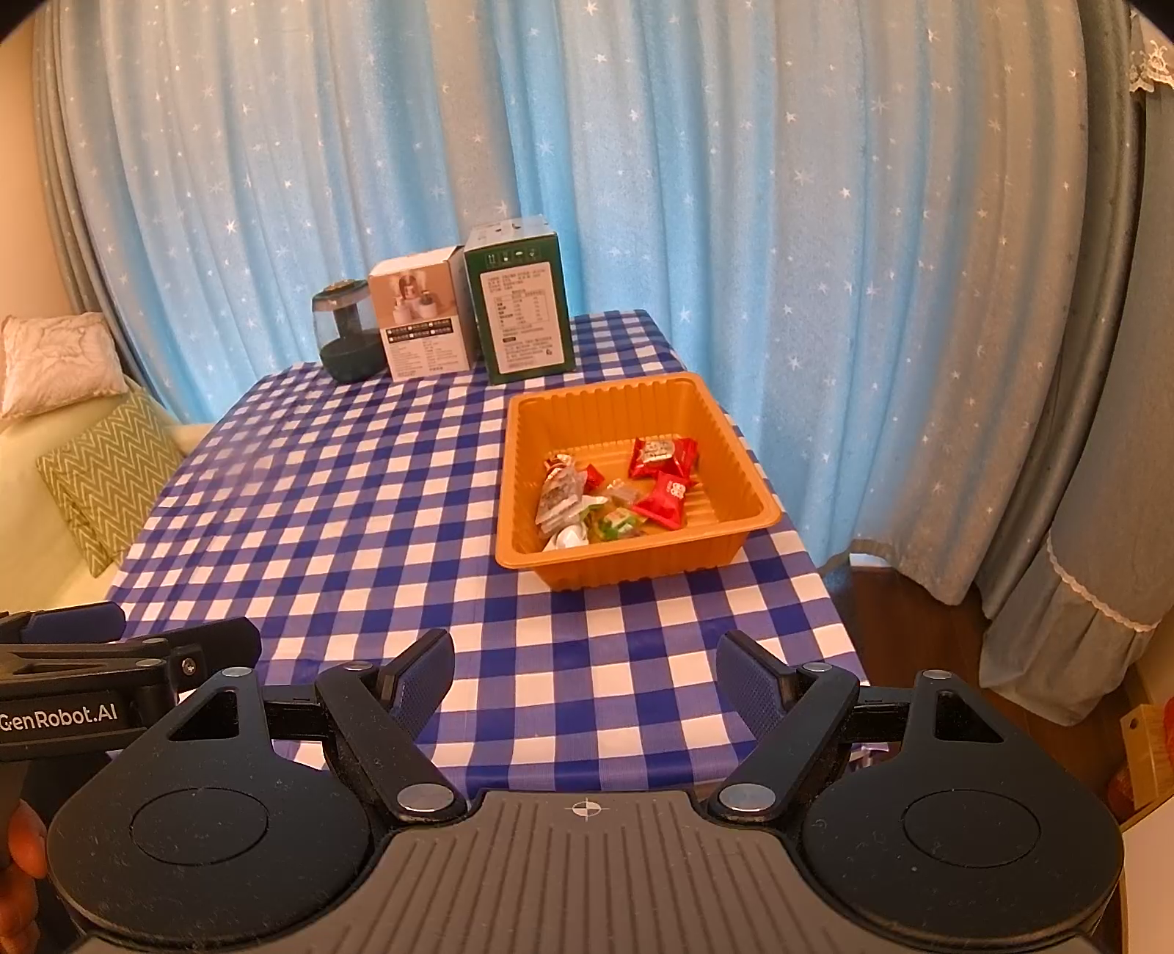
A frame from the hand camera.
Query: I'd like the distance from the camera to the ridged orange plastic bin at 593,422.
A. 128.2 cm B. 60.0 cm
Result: B.
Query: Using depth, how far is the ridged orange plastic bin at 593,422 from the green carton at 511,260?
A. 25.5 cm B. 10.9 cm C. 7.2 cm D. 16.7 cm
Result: A.
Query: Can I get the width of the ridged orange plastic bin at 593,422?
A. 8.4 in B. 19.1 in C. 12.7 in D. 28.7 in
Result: A.
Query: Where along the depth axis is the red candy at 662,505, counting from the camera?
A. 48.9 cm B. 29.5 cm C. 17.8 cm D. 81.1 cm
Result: A.
